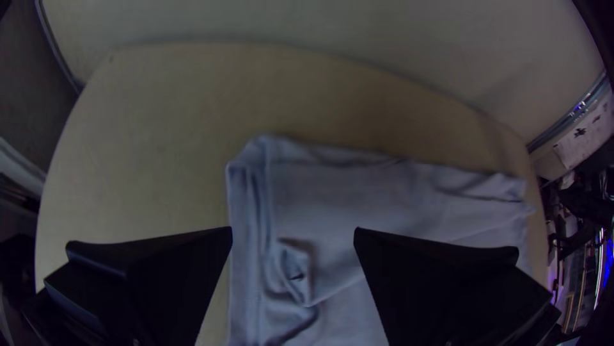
Less than 8.5 cm from the camera: is that where the spot at (302, 254) is? Answer in JSON. -> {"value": false}
How far away does the spot at (238, 184) sit from the point where this was shot? I need it in centimetres. Round it. Answer in JSON. -> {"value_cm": 20}
i need the depth for the spot at (428, 116)
I need it in centimetres. Round it. Answer in JSON. -> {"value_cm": 32}
Guess how far the spot at (196, 141) is from the lens. I need it in centimetres. Round it. Answer in JSON. -> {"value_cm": 21}
Compared to the spot at (313, 183), how much farther from the lens is the spot at (382, 151)? I need it in centimetres. Round it. Answer in JSON. -> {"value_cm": 6}
